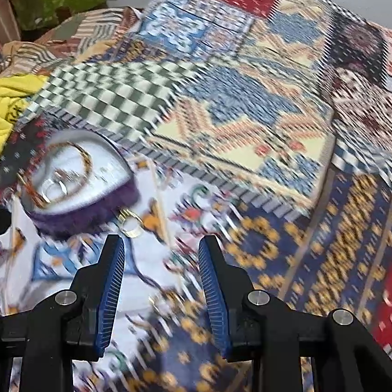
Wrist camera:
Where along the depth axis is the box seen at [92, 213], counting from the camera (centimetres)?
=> Relative to the camera, the box seen at [92, 213] sits at a depth of 21.7 centimetres.
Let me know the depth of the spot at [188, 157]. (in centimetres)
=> The camera sees the spot at [188, 157] at a depth of 26.2 centimetres.
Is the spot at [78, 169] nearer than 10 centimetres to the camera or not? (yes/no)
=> no
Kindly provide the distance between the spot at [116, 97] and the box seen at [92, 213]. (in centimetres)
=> A string stretched from the spot at [116, 97] to the box seen at [92, 213] would measure 15.0 centimetres.
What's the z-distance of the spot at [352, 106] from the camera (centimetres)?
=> From where the picture was taken, the spot at [352, 106] is about 43.6 centimetres away.
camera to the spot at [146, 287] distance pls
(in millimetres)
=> Measured from the camera, the spot at [146, 287] is 206 millimetres away.
